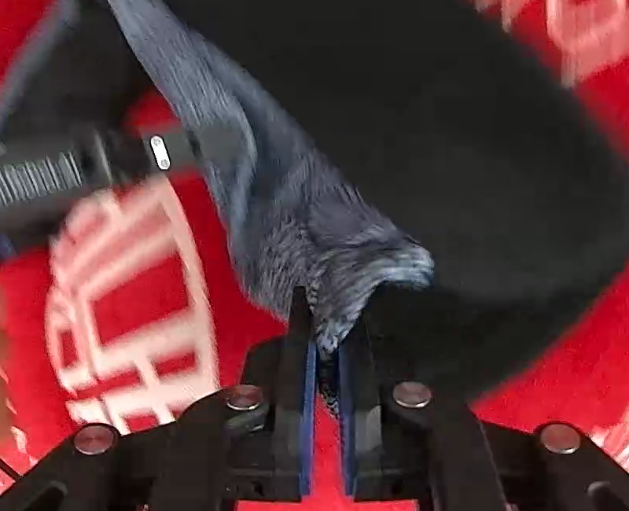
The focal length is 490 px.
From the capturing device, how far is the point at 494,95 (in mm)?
185

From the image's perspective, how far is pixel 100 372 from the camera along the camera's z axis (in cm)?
35.5

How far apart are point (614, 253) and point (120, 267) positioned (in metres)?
0.304

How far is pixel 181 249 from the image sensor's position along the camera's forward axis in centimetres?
29.3

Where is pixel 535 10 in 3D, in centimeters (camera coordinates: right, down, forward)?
(9.6, -10.2, 17.3)

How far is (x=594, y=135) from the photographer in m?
0.165

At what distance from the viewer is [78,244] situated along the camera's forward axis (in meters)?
0.363

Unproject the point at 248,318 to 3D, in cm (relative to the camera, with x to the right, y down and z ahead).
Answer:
(-3.6, 3.5, 26.3)

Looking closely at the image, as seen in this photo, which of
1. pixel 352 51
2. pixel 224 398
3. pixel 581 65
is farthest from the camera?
pixel 352 51

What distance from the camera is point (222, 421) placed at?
0.080 metres

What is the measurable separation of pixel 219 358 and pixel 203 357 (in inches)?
0.57

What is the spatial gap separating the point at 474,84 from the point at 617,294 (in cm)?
10.6

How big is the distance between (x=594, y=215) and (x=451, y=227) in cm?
5.9

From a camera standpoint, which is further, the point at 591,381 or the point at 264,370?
the point at 591,381

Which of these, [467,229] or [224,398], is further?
[467,229]

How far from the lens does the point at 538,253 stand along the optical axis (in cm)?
17.7

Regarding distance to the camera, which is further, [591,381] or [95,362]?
[95,362]

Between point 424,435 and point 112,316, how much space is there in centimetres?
31.0

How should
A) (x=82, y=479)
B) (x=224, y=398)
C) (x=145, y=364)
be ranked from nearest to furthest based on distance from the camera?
(x=82, y=479), (x=224, y=398), (x=145, y=364)

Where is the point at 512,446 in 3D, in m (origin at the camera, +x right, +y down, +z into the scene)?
(0.034, 0.035, 0.077)

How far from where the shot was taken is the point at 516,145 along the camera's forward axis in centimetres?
18.1

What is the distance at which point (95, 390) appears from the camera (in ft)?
1.182

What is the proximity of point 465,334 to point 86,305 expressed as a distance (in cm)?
29.6
